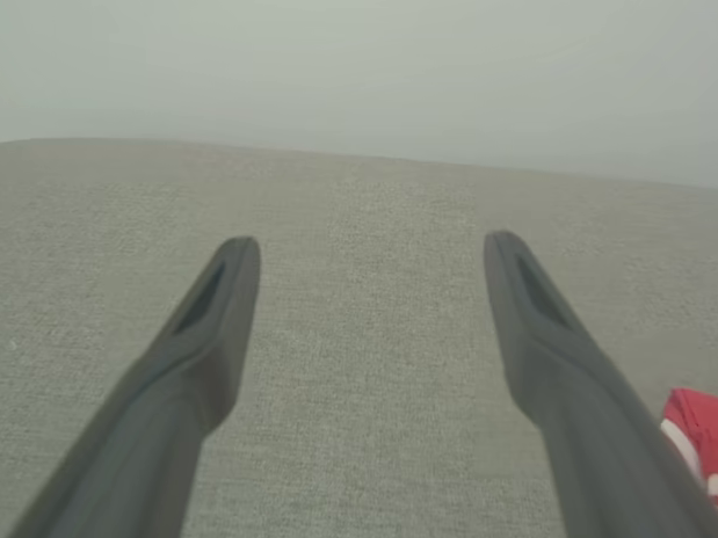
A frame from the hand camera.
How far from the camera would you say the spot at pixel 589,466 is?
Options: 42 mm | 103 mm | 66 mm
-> 66 mm
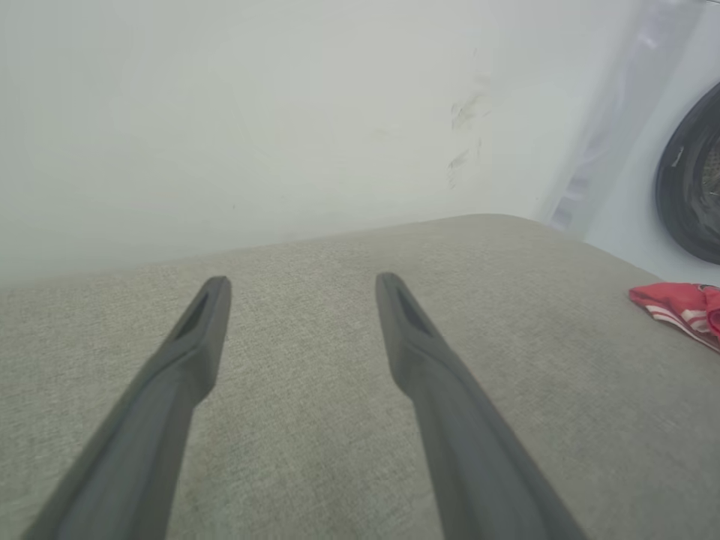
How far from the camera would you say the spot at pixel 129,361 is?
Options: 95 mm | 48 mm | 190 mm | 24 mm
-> 190 mm
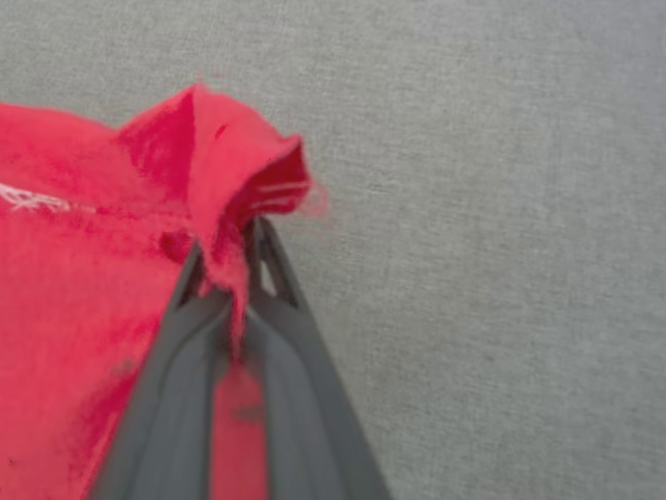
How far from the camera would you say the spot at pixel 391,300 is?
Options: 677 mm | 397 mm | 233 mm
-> 233 mm
